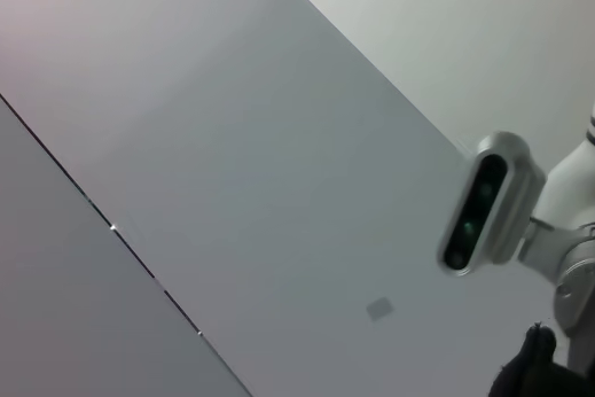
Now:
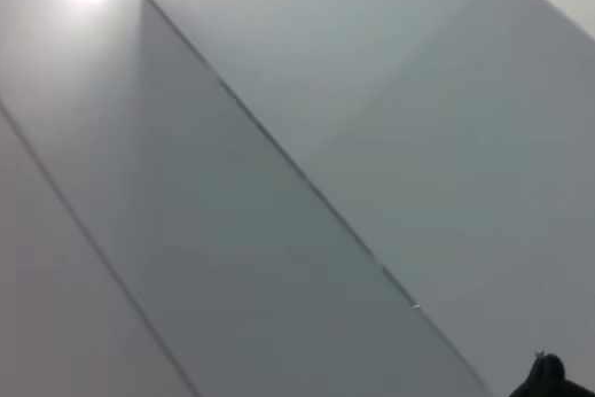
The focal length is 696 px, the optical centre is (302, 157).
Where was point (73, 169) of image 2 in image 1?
out of view
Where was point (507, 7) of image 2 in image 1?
[289, 22]
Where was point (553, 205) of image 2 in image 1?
[325, 218]
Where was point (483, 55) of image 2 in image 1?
[265, 68]
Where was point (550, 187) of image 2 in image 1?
[324, 200]
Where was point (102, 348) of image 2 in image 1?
out of view
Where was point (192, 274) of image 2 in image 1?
out of view
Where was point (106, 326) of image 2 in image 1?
out of view
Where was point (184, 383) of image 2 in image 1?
out of view
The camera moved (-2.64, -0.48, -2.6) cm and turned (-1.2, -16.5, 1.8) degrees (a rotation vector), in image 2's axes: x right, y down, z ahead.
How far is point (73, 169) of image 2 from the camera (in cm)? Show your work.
In image 1: out of view, so can't triangulate
Depth by eye ≈ 72.6 cm
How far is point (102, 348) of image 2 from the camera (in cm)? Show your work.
In image 1: out of view, so can't triangulate
Depth by eye ≈ 56.9 cm
